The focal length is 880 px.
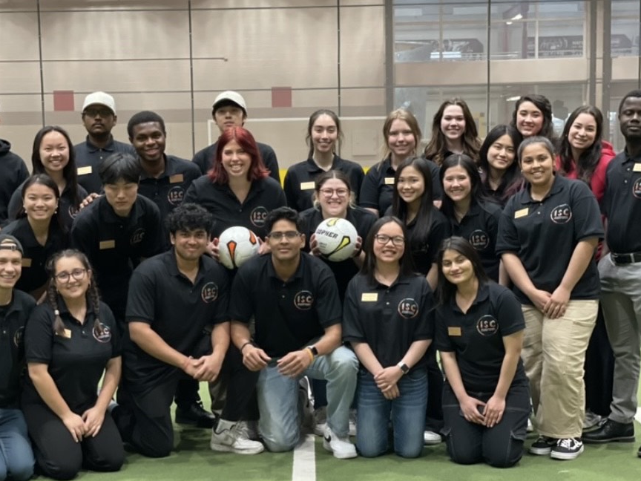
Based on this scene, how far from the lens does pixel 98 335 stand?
17.9 feet

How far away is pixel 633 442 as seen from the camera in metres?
5.90

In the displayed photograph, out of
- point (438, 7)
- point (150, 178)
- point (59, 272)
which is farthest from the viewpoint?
point (438, 7)

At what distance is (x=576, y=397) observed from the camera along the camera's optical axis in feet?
18.3

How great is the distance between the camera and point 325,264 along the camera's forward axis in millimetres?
5983

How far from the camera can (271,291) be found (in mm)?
5860

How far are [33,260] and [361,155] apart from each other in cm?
1955

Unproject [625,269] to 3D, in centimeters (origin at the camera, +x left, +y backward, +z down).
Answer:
(-196, -572, 18)

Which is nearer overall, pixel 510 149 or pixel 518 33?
pixel 510 149

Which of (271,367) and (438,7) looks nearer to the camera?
(271,367)

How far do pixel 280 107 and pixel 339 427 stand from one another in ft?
65.4

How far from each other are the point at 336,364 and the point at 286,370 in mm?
328

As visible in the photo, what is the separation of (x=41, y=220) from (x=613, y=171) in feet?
12.2

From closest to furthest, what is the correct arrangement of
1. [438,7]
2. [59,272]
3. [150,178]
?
1. [59,272]
2. [150,178]
3. [438,7]

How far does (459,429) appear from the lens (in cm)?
550

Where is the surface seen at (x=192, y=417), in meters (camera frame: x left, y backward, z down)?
(0.96, -6.52, 1.32)

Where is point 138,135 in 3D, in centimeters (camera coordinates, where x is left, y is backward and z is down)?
(133, -639, -76)

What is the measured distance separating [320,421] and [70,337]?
6.24 ft

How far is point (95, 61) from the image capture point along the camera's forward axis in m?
24.9

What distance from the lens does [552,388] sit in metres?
5.60

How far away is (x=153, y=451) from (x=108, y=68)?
68.7 feet

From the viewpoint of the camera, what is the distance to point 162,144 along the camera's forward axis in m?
6.54

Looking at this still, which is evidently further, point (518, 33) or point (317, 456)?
point (518, 33)
